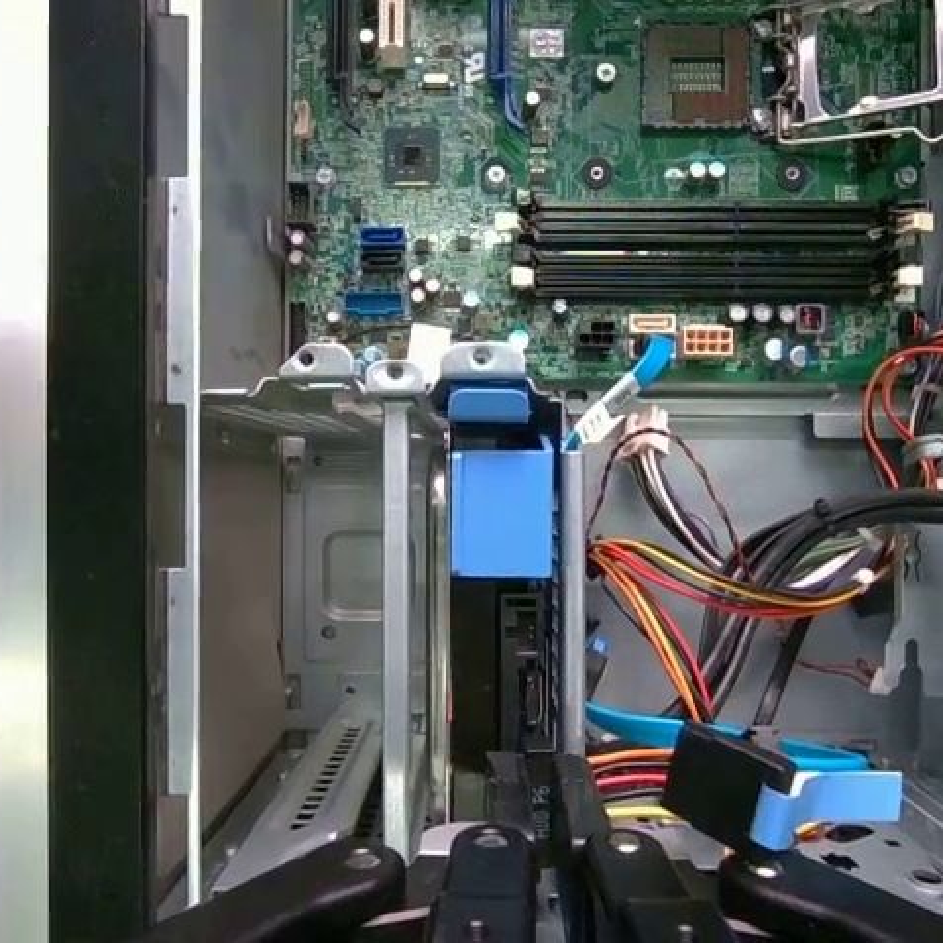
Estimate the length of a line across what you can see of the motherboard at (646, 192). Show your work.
Physical size: about 24.3 cm
Endpoints: (289, 192), (918, 192)
Size in pixels = 918 - 289 = 629 px
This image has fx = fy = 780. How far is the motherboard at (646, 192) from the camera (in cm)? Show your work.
Distance from the camera = focal length * physical size / size in pixels = 780 * 24.3 / 629 = 30.1 cm
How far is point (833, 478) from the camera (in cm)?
31.0
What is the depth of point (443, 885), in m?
0.105
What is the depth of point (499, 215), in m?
0.283
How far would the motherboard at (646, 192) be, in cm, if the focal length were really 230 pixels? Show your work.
Distance from the camera = focal length * physical size / size in pixels = 230 * 24.3 / 629 = 8.9 cm
